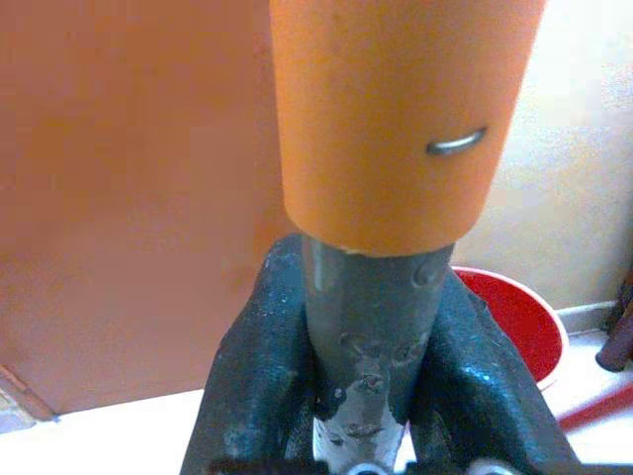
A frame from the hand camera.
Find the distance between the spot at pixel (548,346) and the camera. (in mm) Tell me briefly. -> The camera sees the spot at pixel (548,346) at a depth of 656 millimetres.
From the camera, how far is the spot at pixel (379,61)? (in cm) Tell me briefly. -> The range from the camera to the spot at pixel (379,61) is 4.1 centimetres.
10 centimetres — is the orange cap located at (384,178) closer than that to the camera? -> Yep.
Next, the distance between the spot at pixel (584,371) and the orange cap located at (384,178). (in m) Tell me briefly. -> The spot at pixel (584,371) and the orange cap located at (384,178) are 1.025 metres apart.
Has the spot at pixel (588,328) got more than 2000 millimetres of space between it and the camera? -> Nope.
